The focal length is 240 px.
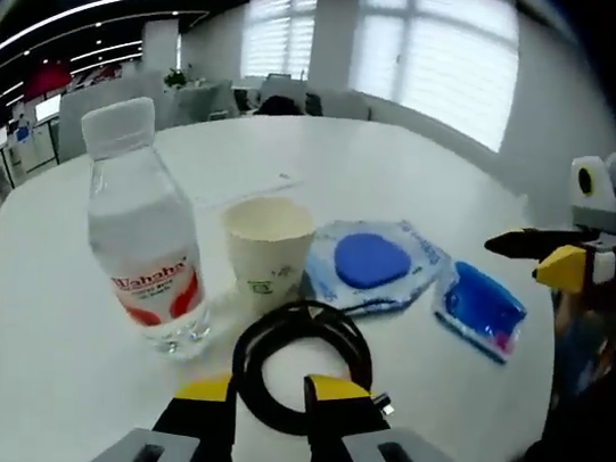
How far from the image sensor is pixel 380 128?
45.63 inches

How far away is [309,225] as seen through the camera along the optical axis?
0.183 metres

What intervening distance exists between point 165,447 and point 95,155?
11.9 cm

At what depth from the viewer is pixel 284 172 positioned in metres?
0.471

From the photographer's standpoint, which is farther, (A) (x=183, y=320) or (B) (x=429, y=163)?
(B) (x=429, y=163)

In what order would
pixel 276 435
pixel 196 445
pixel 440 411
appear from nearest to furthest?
pixel 196 445 < pixel 276 435 < pixel 440 411

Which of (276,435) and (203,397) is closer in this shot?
(203,397)

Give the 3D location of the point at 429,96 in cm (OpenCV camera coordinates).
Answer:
(128.8, -143.4, 199.4)

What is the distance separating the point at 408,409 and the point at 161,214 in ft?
0.763

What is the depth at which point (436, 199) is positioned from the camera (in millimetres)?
515

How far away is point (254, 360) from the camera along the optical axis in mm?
164

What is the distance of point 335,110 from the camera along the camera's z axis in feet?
6.810

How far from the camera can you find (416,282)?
0.270m

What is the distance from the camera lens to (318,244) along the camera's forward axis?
0.928ft

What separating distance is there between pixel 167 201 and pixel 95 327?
18.2cm

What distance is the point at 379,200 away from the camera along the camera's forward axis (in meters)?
0.439

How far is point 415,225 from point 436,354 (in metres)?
0.239

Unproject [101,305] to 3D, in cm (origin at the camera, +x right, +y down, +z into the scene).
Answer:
(-21.6, 7.1, 17.6)

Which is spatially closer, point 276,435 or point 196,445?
point 196,445

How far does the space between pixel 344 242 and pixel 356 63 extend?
311.2 cm

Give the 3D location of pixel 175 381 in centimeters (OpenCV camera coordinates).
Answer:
(-10.3, 11.7, 14.2)

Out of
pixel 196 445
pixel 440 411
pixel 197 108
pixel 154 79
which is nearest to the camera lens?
pixel 196 445

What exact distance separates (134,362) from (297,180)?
39.1cm
